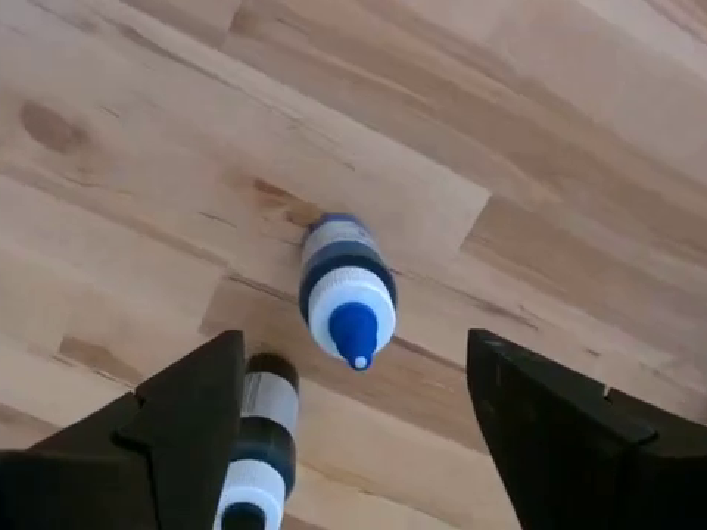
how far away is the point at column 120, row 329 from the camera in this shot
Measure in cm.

24.3

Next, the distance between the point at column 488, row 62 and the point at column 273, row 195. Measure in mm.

118

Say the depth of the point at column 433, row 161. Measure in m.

0.235

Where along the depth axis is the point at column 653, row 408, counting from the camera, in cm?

7.2

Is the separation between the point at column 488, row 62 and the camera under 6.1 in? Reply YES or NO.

NO.

